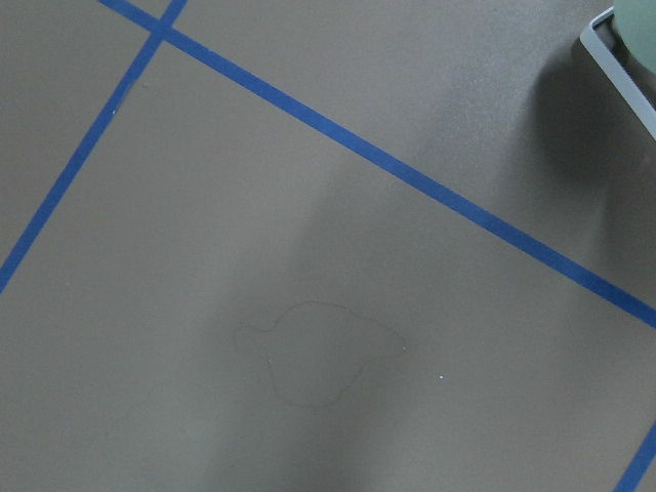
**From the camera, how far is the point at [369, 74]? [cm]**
30.4 cm.

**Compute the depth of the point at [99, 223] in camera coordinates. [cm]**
31.3 cm.

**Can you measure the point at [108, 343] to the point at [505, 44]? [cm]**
31.9 cm.

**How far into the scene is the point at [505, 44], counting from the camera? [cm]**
29.8 cm.

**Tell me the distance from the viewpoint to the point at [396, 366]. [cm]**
29.2 cm.

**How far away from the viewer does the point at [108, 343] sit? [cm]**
30.8 cm.

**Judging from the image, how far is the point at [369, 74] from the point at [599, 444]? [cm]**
26.5 cm.

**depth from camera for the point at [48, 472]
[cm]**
30.6 cm.

